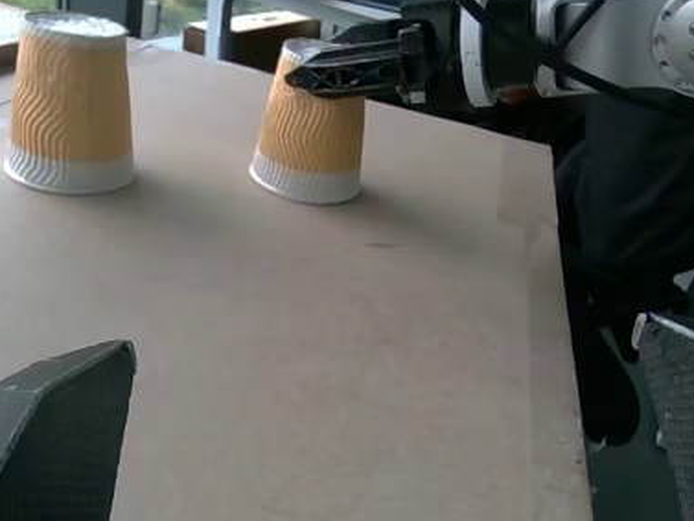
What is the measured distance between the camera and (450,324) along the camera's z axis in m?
0.374

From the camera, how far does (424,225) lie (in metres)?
0.483

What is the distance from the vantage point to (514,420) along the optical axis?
0.311 meters

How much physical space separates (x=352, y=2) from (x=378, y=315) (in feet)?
3.788

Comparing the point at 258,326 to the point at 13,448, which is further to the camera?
the point at 258,326

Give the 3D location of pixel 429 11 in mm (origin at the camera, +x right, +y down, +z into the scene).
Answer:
(44, -133, 403)

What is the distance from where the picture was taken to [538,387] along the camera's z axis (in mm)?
339

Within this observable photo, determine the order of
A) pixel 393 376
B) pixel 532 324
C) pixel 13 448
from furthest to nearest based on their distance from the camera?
pixel 532 324, pixel 393 376, pixel 13 448

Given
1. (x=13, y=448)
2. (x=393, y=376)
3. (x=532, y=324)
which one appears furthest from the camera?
(x=532, y=324)

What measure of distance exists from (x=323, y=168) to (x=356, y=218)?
0.124 feet

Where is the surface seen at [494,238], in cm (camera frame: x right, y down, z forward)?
(9.7, -1.4, 48.6)

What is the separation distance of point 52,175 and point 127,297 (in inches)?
4.70

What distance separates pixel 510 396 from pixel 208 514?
15.5 cm

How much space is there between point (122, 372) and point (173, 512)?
149 mm

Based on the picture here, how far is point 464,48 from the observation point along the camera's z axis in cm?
39.4

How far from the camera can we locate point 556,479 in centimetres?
28.4

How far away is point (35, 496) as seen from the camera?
67 millimetres

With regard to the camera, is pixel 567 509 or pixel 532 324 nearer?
pixel 567 509

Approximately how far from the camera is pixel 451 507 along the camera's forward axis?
258mm

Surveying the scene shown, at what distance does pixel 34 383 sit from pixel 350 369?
0.827 ft

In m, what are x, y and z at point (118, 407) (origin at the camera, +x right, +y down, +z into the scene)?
(-0.030, 0.019, 0.094)

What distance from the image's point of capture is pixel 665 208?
83.8 cm

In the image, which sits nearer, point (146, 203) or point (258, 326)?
point (258, 326)
